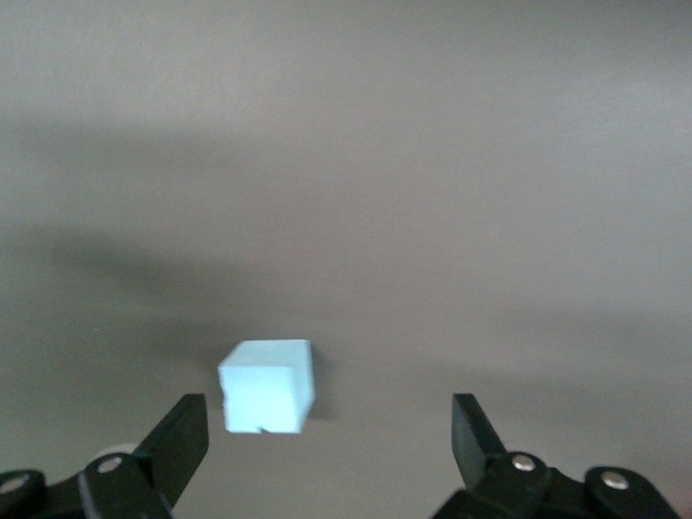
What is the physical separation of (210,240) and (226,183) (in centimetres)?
5.4

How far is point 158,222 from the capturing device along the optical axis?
377 mm

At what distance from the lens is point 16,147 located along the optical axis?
0.375m

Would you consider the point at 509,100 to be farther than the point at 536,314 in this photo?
No

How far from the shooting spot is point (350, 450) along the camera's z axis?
0.406m

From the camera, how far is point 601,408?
37.8cm

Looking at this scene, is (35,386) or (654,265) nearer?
(654,265)

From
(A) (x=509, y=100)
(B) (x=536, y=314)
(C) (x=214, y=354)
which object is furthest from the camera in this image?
(C) (x=214, y=354)

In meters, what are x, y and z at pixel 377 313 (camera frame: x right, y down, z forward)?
(0.026, 0.047, 0.377)

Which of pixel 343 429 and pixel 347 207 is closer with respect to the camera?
pixel 347 207

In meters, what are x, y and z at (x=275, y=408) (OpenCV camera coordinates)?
(-0.058, 0.116, 0.329)

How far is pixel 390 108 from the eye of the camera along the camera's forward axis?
1.127 ft

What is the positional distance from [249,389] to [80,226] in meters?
0.223

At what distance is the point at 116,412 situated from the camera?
41.8cm

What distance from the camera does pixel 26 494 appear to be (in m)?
0.096

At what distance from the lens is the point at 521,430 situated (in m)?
0.388

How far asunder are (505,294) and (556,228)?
7.0 cm

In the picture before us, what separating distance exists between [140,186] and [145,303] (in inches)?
4.28

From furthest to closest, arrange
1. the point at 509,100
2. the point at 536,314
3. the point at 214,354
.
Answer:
the point at 214,354
the point at 536,314
the point at 509,100

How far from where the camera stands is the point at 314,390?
39.6cm

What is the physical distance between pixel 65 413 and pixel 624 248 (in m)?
0.552

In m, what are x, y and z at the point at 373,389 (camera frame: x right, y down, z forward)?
(0.023, 0.120, 0.392)

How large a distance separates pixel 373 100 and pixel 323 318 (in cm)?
19.4
